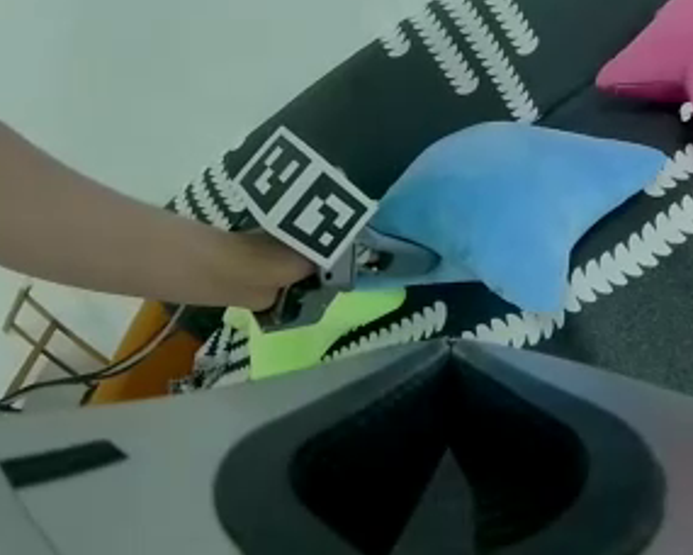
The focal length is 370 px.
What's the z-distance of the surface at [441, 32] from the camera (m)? 0.54
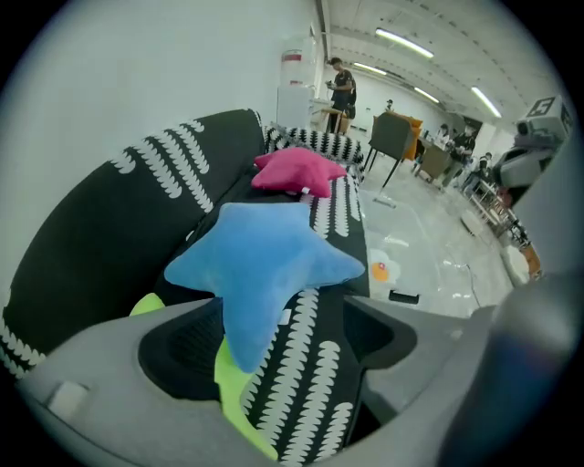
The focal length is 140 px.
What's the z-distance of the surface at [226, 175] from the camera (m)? 0.49
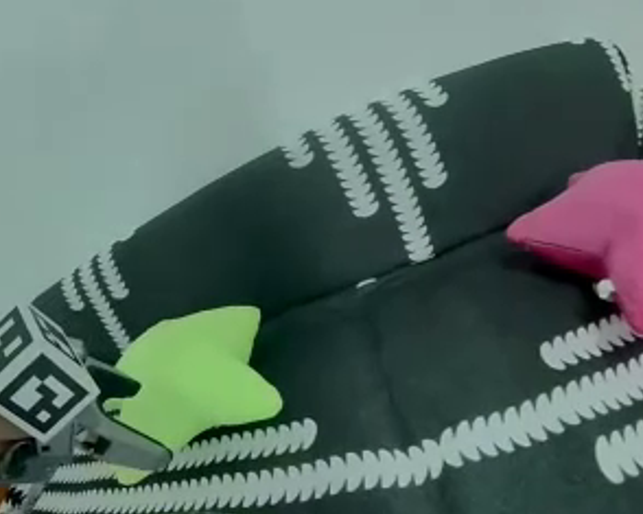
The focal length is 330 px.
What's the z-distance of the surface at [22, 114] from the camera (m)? 0.59
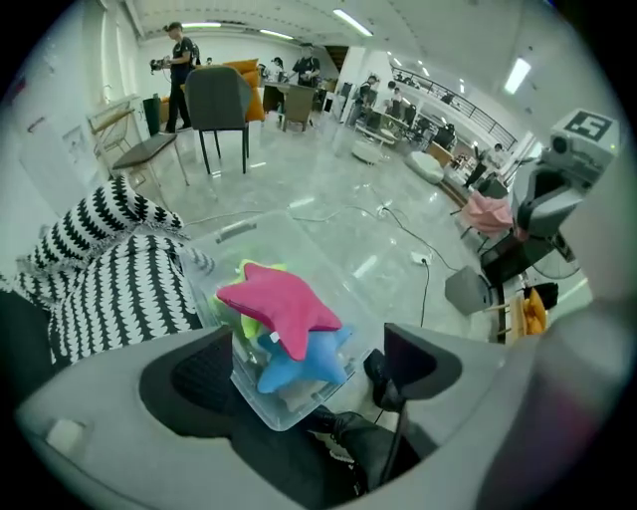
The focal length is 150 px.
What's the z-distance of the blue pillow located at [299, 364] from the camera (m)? 0.34
